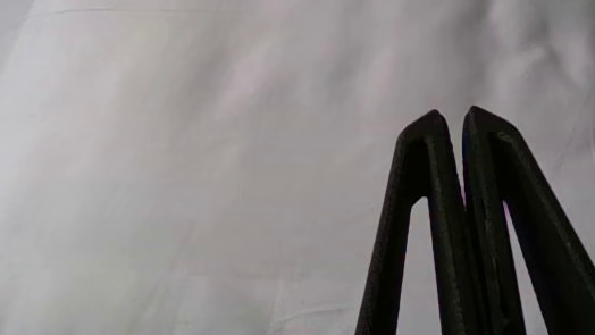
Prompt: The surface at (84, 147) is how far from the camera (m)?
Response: 0.335

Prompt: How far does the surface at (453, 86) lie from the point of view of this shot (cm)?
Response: 34.6

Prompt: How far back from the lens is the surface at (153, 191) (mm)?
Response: 319

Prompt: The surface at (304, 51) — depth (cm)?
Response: 36.3

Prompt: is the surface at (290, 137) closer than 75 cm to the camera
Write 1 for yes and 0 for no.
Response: 1

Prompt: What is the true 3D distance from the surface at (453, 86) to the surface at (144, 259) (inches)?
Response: 6.3

